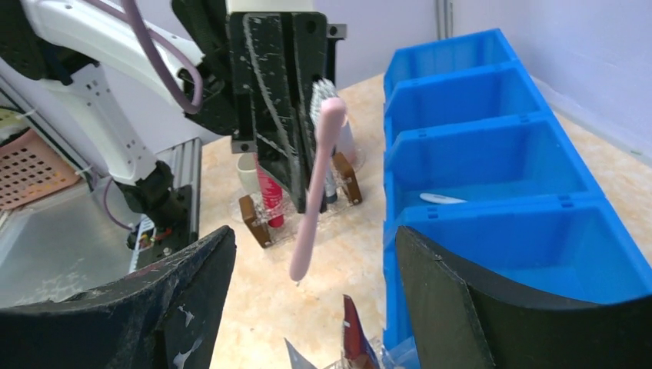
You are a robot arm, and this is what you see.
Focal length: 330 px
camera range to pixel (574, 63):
57.7 cm
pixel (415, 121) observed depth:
63.5 cm
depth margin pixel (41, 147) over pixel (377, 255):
31.4 cm
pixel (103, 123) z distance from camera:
48.2 cm
